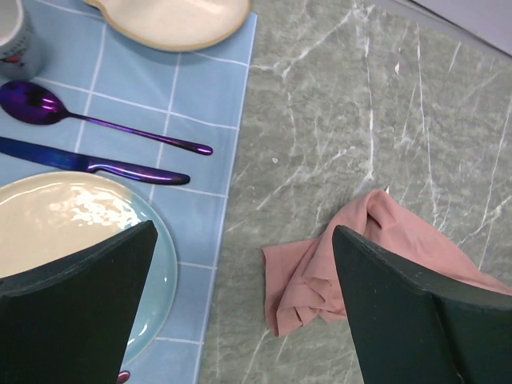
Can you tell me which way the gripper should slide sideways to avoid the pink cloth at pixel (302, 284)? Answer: Left
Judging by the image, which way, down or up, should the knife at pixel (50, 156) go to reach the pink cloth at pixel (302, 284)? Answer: Down
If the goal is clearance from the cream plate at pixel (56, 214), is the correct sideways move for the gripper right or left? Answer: Right
